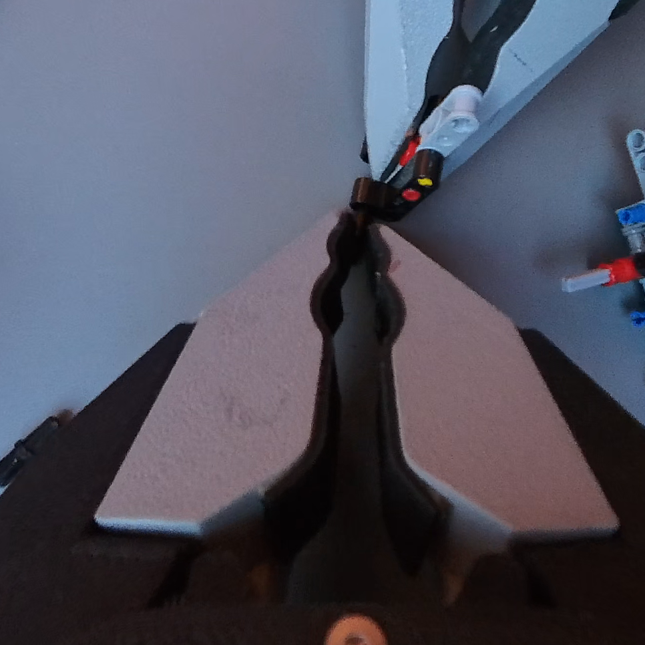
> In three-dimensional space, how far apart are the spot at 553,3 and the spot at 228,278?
Roughly 10.4 cm.
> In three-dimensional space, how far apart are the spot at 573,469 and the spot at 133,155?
Roughly 12.4 cm.
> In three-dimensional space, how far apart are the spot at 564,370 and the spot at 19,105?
Roughly 13.8 cm.
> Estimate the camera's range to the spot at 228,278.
Depth: 14.2 cm.
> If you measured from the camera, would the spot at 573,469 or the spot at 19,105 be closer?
That would be the spot at 573,469.
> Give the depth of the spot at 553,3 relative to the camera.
Somewhere near 11.7 cm.
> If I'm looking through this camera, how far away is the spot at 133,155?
I'd estimate 13.9 cm.
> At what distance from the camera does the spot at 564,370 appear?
8.5 cm or so.
